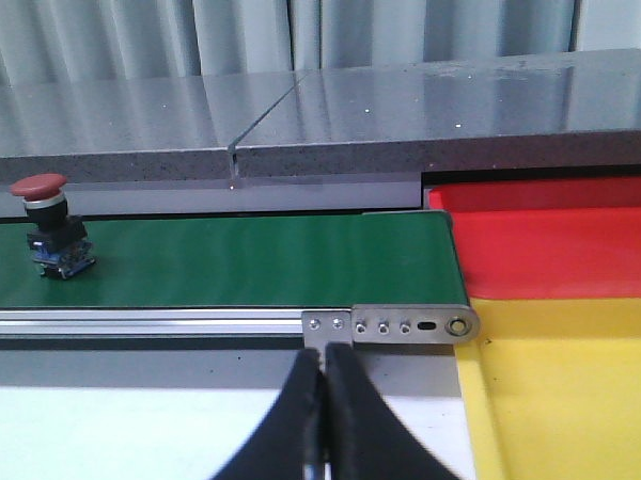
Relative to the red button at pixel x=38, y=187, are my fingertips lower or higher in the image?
lower

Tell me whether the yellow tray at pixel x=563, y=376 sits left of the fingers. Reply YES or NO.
NO

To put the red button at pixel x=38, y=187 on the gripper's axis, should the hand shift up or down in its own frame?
down

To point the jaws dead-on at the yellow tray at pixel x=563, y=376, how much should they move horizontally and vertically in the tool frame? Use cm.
right 16.3 cm and down 14.2 cm

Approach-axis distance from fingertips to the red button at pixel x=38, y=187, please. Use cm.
27.9 cm

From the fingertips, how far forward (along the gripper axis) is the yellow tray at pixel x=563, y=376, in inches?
8.3 in

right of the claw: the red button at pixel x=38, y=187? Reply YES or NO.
NO

